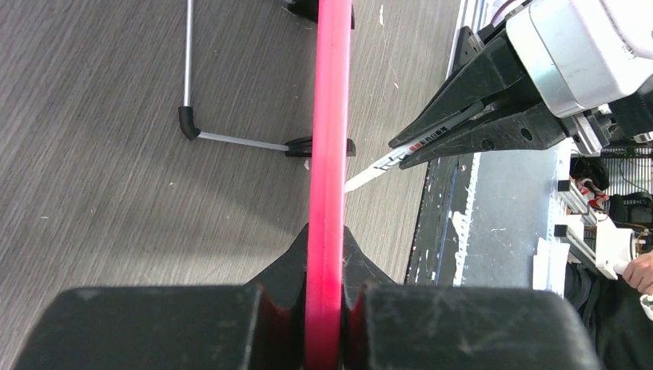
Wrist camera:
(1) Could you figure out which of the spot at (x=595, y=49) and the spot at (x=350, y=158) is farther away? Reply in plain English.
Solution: The spot at (x=350, y=158) is the more distant one.
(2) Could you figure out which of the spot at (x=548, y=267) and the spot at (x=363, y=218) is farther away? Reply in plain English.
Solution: The spot at (x=548, y=267) is the more distant one.
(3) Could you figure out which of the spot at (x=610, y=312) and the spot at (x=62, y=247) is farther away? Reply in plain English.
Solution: The spot at (x=610, y=312) is the more distant one.
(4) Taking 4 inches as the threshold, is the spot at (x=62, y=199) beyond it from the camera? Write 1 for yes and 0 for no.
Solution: 1
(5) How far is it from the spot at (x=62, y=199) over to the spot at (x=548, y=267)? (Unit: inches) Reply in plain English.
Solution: That's roughly 33.4 inches.
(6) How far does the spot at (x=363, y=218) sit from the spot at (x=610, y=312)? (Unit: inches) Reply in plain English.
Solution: Roughly 40.4 inches.
